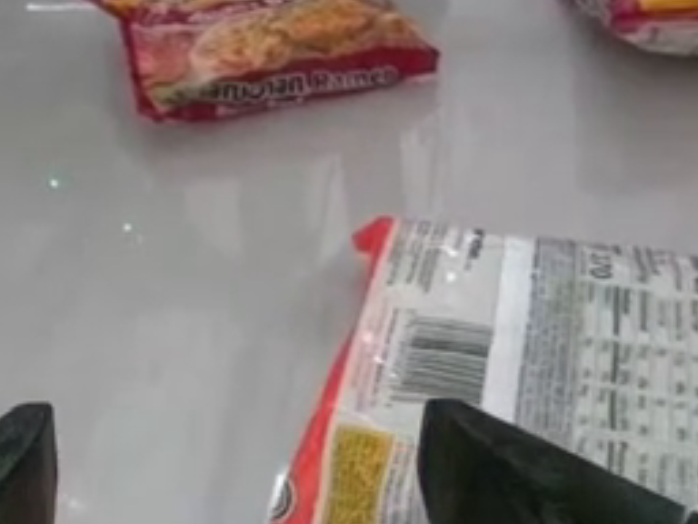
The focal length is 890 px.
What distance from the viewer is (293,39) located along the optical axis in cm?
38.1

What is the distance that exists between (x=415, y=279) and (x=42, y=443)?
18.4 cm

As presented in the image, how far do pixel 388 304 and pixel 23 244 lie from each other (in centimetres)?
15.9

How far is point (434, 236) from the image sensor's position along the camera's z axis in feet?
0.92

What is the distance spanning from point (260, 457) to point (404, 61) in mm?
204

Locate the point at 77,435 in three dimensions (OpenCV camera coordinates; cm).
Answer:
(-8.4, 5.4, 26.5)

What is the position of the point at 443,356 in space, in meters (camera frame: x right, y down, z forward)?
(0.024, 0.025, 0.245)

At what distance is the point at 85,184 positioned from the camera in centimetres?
36.4

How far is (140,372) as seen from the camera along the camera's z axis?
0.28m

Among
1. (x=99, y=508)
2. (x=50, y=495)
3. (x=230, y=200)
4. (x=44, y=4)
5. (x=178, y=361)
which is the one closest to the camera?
(x=50, y=495)

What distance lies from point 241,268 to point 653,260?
133mm

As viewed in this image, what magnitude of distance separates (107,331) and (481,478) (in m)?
0.23

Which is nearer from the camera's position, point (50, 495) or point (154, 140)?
point (50, 495)

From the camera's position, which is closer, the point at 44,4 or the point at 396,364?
the point at 396,364

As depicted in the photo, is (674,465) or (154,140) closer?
(674,465)

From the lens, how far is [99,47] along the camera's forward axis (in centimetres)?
45.3

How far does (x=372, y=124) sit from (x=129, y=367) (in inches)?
6.27

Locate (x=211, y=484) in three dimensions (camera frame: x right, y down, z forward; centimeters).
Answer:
(-4.0, 6.5, 25.2)

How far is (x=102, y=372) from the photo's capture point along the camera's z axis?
284 mm

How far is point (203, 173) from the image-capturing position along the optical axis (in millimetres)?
368

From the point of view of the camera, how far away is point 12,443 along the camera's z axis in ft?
0.28

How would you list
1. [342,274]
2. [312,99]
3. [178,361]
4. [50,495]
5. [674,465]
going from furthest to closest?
[312,99] > [342,274] > [178,361] > [674,465] > [50,495]

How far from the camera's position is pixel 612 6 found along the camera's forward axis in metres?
0.37
